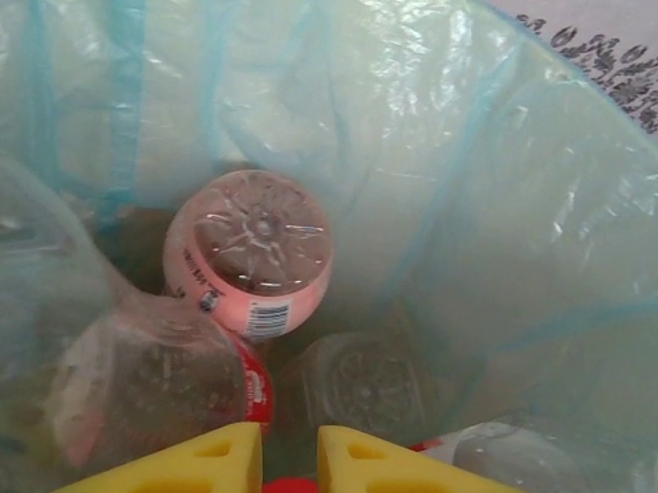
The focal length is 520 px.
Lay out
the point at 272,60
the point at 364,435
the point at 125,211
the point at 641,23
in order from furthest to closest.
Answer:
the point at 641,23, the point at 125,211, the point at 272,60, the point at 364,435

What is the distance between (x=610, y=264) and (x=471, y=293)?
5.2 cm

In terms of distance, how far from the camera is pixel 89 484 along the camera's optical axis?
2.57 inches

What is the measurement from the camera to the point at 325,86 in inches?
6.81

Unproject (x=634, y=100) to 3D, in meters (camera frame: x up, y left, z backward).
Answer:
(0.105, -0.218, -0.391)

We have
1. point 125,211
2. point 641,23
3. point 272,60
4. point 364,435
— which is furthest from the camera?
point 641,23

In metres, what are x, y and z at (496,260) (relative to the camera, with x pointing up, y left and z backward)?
(-0.005, -0.059, -0.190)

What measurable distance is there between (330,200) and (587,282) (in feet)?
0.30

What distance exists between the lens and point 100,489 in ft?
0.21

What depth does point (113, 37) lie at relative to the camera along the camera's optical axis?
5.48 inches

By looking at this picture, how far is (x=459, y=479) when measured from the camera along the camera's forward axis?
72 mm

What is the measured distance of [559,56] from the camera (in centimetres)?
15.9

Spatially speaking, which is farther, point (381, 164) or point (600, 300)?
point (381, 164)

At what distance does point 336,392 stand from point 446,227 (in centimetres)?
8.7

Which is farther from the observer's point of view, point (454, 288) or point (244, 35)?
point (454, 288)

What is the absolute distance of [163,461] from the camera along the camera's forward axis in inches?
2.85

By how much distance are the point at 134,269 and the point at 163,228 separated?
26 millimetres

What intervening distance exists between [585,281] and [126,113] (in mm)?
154

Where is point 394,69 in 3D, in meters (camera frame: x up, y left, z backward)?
(0.056, -0.021, -0.169)

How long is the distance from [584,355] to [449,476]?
0.411ft

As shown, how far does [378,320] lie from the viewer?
0.816ft

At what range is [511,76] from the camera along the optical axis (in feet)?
0.54

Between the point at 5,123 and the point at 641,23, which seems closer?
the point at 5,123
